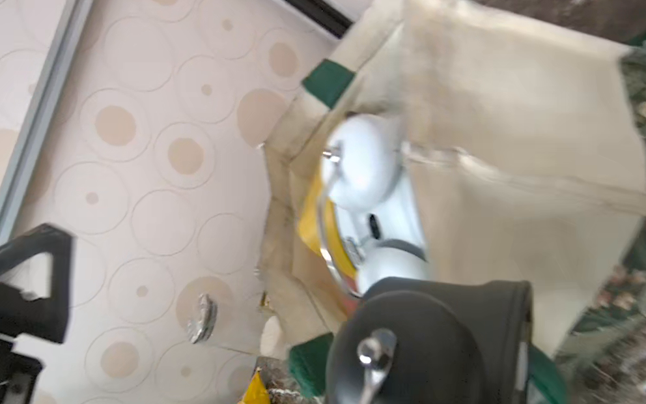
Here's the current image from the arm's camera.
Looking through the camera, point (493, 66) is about 10.4 in away.
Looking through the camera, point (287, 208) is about 13.9 in away.
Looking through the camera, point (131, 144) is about 28.1 in away.
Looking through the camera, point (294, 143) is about 14.5 in away.
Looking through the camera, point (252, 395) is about 25.9 in away.
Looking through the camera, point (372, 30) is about 15.1 in away.
